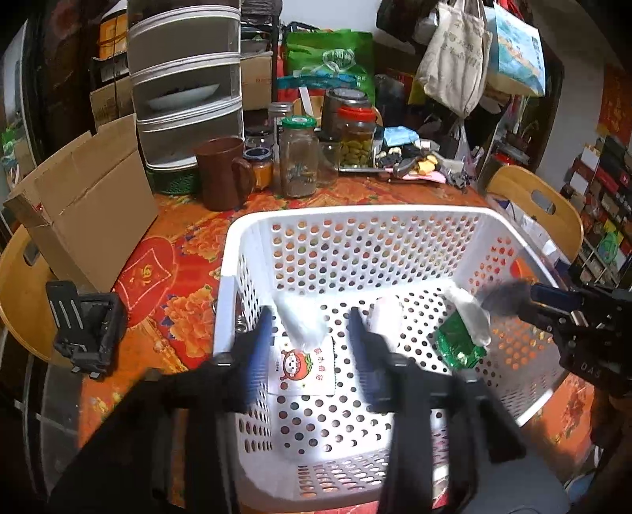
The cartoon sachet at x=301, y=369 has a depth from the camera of 21.0 cm.
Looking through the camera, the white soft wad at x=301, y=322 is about 11.1 cm away.
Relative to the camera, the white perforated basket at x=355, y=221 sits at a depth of 22.2 cm.
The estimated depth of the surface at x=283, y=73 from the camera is 79.7 cm.
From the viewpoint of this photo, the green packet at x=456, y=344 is 22.0 cm away.
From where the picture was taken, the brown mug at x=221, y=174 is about 36.4 cm away.
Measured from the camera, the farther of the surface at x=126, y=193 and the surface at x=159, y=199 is the surface at x=159, y=199.
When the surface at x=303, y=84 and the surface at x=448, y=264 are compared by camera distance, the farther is the surface at x=303, y=84.
